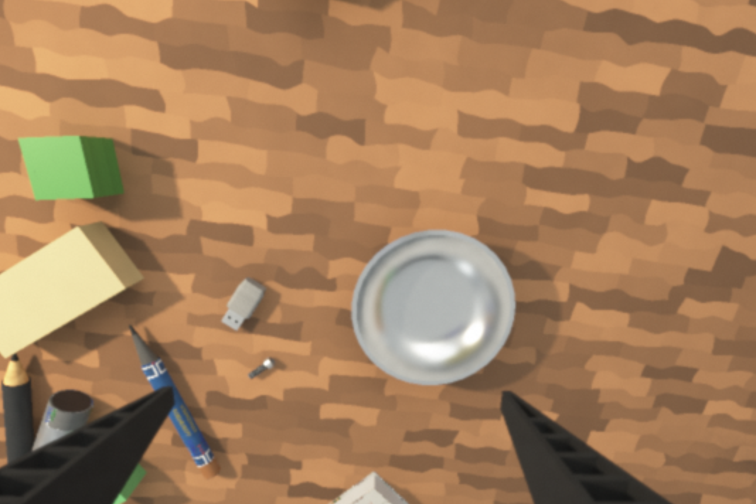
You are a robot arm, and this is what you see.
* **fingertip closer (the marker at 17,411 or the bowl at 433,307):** the bowl
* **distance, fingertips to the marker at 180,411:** 9.4 in
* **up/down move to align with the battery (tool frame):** 4.0 in down
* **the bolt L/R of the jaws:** left
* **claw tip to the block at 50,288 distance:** 9.7 in
